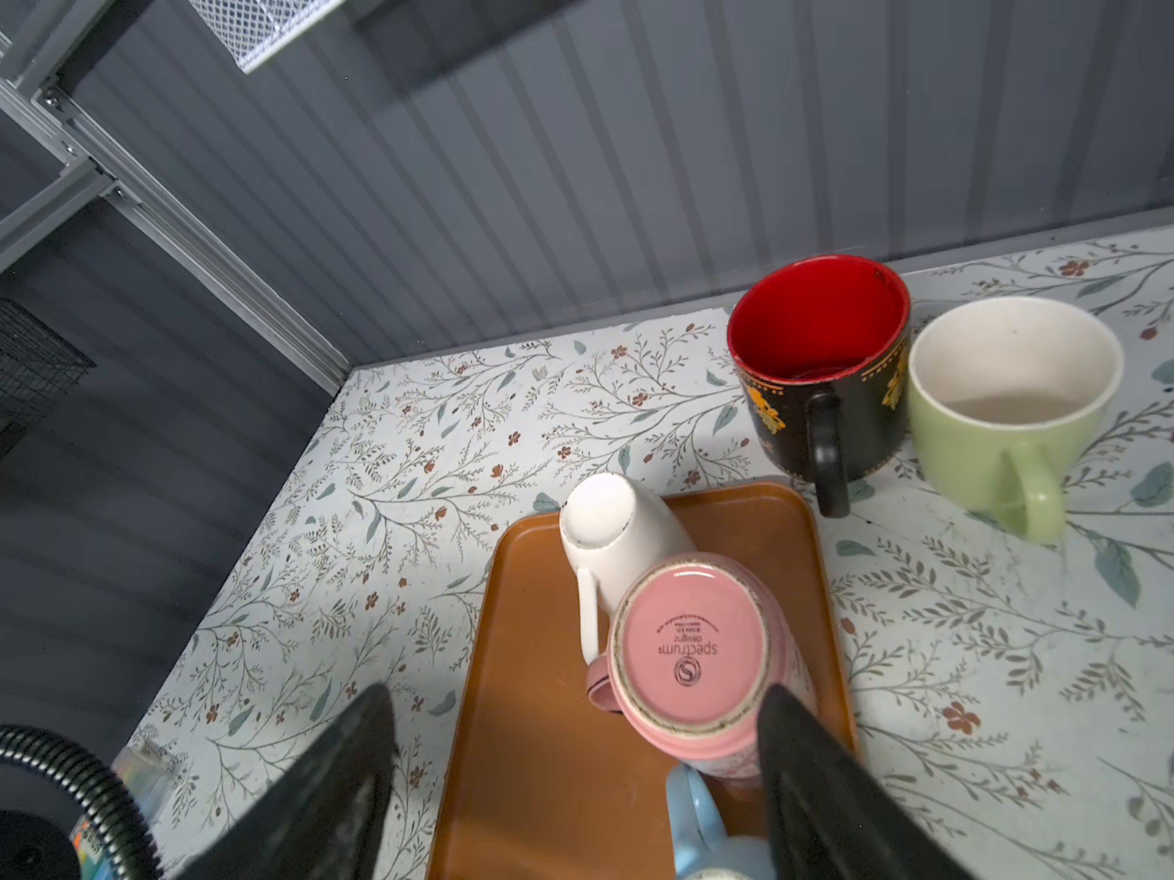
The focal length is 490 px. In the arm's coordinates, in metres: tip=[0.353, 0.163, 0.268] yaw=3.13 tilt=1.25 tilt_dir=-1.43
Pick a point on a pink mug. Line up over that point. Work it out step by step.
Pink mug: pixel (694, 655)
Going straight down, the gripper lands at: (777, 842)
Gap right in the picture ≈ -0.005 m
Gap up in the picture ≈ 0.055 m
Picture right, in the arm's axes = (cos(yaw), sin(yaw)) = (cos(3.13), sin(3.13)) = (-1.000, 0.012)
Picture up, in the arm's axes = (-sin(yaw), cos(yaw)) = (-0.012, -1.000)
Move = gap right × picture right + gap up × picture up = -0.005 × (-1.000, 0.012) + 0.055 × (-0.012, -1.000) = (0.004, -0.055) m
New position = tip + move = (0.353, 0.163) + (0.004, -0.055) = (0.357, 0.108) m
Length of the move = √(0.004² + (-0.055)²) = 0.055 m
Lined up to begin with (within 0.02 m)? 0.055 ≥ 0.02, so no
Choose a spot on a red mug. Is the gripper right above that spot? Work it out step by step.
Red mug: pixel (820, 358)
Going straight down, the gripper lands at: (777, 842)
Gap right in the picture ≈ 0.115 m
Gap up in the picture ≈ 0.269 m
Picture right, in the arm's axes = (cos(yaw), sin(yaw)) = (cos(3.13), sin(3.13)) = (-1.000, 0.012)
Picture up, in the arm's axes = (-sin(yaw), cos(yaw)) = (-0.012, -1.000)
Move = gap right × picture right + gap up × picture up = 0.115 × (-1.000, 0.012) + 0.269 × (-0.012, -1.000) = (-0.118, -0.268) m
New position = tip + move = (0.353, 0.163) + (-0.118, -0.268) = (0.235, -0.105) m
Length of the move = √((-0.118)² + (-0.268)²) = 0.293 m
Lined up (within 0.02 m)? 0.293 ≥ 0.02, so no
